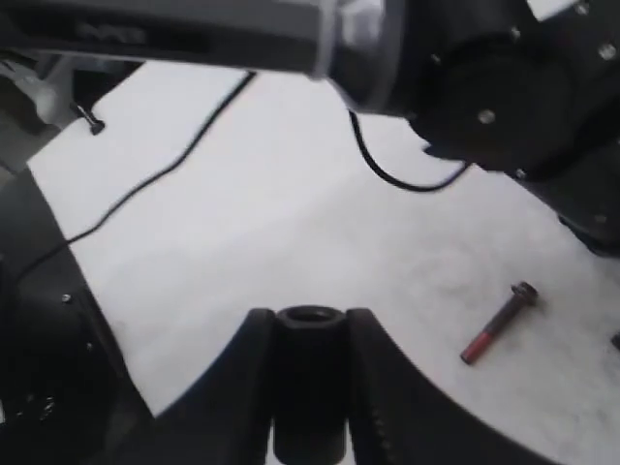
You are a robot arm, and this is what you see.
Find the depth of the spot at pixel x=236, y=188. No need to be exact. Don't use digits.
Fifty-two centimetres.

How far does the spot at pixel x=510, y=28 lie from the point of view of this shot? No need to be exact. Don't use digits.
Nineteen centimetres.

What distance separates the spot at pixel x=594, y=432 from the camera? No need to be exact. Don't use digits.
Thirty-one centimetres.

